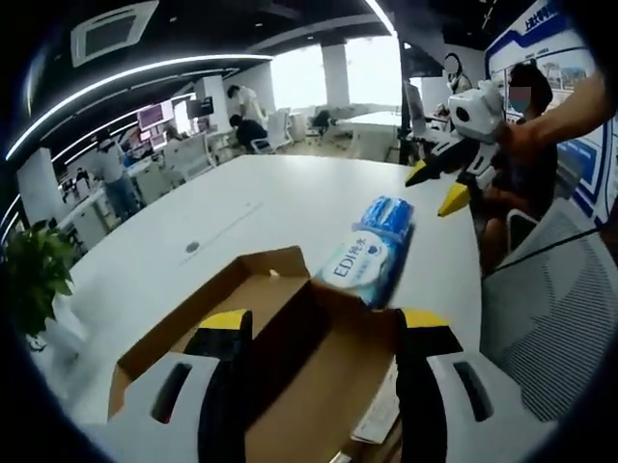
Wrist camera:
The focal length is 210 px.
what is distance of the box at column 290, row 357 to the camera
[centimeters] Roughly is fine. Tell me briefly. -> I'd estimate 21 cm.
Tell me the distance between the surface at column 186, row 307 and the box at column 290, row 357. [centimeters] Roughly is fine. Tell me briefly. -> Looks like 18 cm.
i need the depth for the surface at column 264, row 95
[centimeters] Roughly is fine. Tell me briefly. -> The depth is 499 cm.
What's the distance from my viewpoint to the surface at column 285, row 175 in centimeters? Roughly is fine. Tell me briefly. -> Maybe 76 cm.
